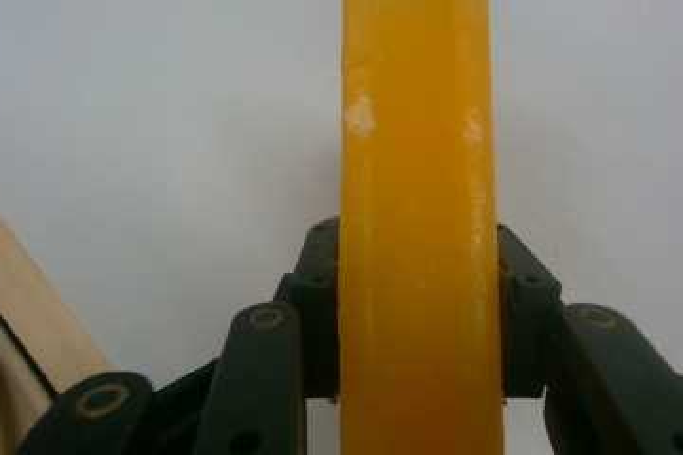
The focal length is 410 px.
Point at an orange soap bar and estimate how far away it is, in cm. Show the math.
Pixel: (418, 241)
Edges: (341, 228), (494, 226)
Size in pixels = sqrt((494 - 341)**2 + (228 - 226)**2) = 153 px
Actual size ~ 2.9 cm
Distance from the camera = focal length * actual size / size in pixels = 410 * 2.9 / 153 = 7.8 cm
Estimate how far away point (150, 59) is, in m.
0.177
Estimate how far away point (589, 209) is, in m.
0.165
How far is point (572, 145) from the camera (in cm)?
16.9
